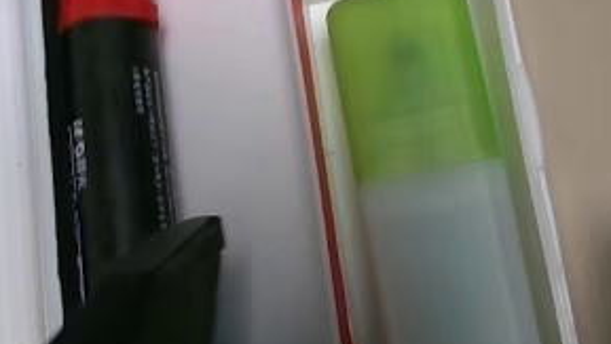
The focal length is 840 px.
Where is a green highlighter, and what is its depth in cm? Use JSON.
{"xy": [440, 228], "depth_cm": 14.8}
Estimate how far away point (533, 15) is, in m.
0.166
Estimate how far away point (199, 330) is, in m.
0.117
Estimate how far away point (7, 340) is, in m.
0.145
